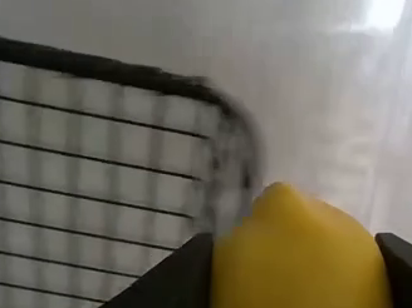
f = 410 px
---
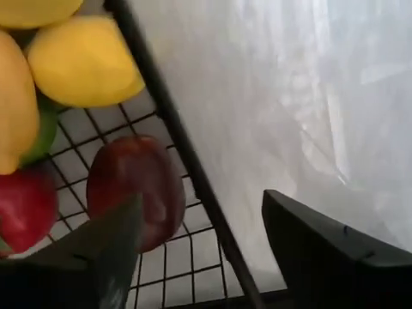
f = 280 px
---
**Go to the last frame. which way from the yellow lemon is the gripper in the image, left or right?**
right

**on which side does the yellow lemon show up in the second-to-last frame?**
right

